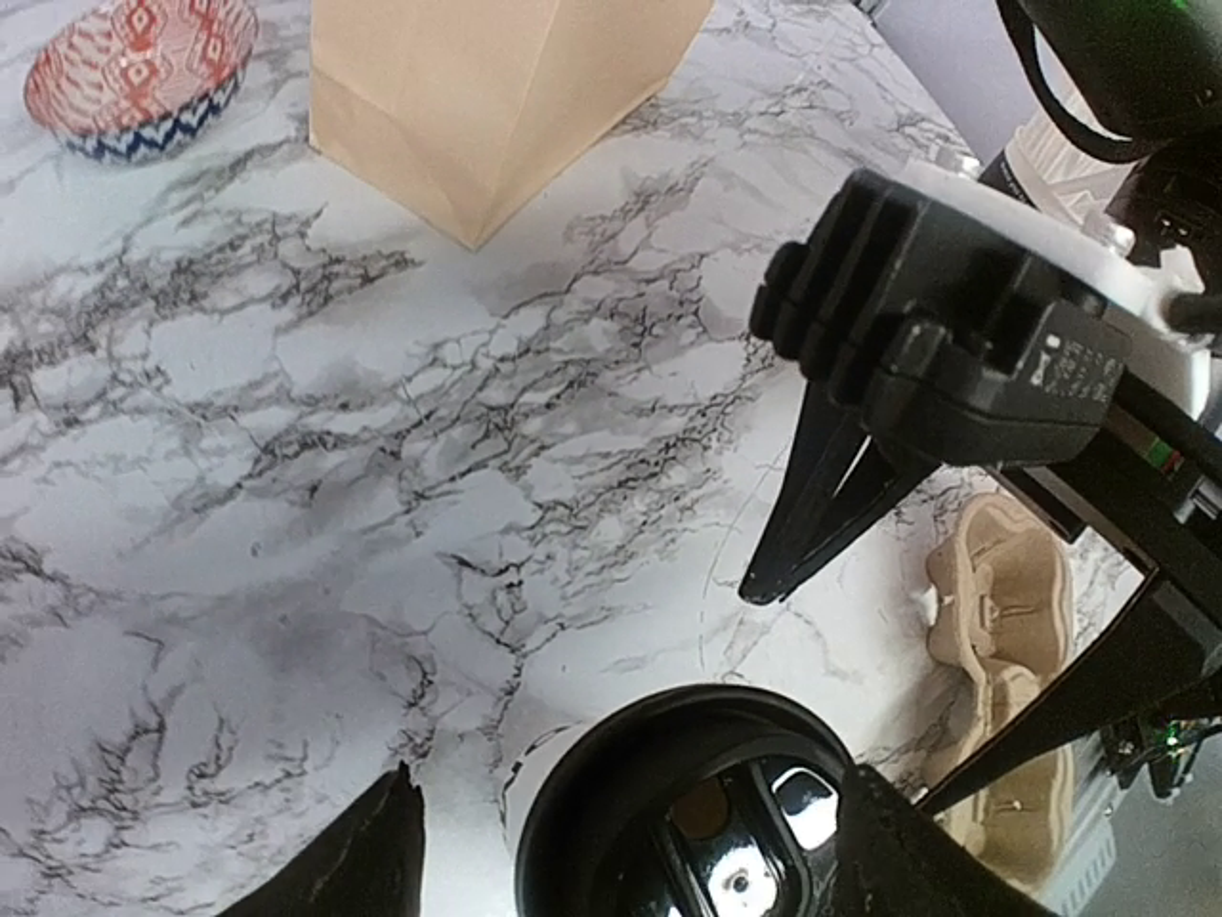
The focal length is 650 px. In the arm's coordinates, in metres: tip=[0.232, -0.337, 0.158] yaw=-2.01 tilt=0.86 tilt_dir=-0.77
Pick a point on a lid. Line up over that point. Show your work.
Lid: at (697, 812)
Spot straight below the gripper: (574, 786)
Error right in the picture ≈ 0.024 m
Error up in the picture ≈ -0.006 m
Picture right, in the arm's axes = (cos(yaw), sin(yaw)) = (cos(-2.01), sin(-2.01)) = (-0.425, -0.905)
Picture up, in the arm's axes = (-sin(yaw), cos(yaw)) = (0.905, -0.425)
Move = error right * picture right + error up * picture up = 0.024 * (-0.425, -0.905) + (-0.006) * (0.905, -0.425) = (-0.016, -0.019) m
Goal = tip + move = (0.232, -0.337) + (-0.016, -0.019) = (0.216, -0.356) m
Length of the move = sqrt((-0.016)^2 + (-0.019)^2) = 0.025 m
Lined up before moving (within 0.02 m)? 0.025 >= 0.02, so no
